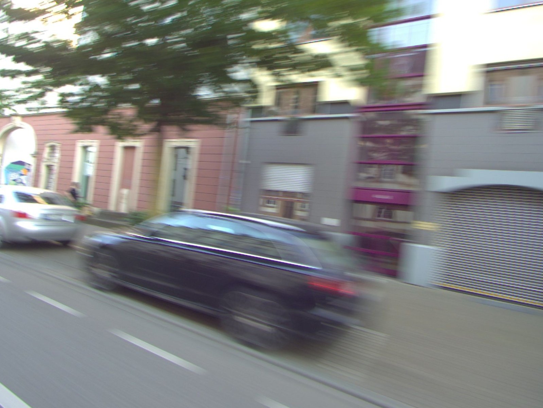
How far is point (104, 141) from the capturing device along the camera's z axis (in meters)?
16.1

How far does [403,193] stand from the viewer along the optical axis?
10.1 m

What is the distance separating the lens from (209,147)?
1293 centimetres

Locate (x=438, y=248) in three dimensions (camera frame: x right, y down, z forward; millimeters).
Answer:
(4509, 1165, 9342)

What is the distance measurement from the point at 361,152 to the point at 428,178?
3.03 m

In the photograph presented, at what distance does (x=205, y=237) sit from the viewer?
4530 millimetres

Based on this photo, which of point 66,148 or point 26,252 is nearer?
point 26,252

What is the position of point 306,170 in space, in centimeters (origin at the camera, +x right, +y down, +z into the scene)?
(116, -106, 1112)

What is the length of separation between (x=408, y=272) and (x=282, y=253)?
651 centimetres

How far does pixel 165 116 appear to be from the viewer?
7.10m

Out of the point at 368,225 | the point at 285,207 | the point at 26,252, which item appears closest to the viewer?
the point at 26,252

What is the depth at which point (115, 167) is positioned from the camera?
1546 centimetres

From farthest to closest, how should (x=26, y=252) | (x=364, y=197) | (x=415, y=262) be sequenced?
(x=364, y=197) > (x=415, y=262) > (x=26, y=252)

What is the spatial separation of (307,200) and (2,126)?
22050 mm

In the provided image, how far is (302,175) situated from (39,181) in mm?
16239

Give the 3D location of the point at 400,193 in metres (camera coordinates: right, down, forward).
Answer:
(3.82, -0.30, 10.16)

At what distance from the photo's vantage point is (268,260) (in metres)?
3.97

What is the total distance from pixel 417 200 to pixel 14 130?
2407 cm

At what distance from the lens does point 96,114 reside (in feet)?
29.1

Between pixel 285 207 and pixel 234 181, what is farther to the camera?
pixel 234 181

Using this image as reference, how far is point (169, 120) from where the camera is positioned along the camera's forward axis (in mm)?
7041

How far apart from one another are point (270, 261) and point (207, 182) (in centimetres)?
934

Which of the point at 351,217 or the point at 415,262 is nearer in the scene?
the point at 415,262
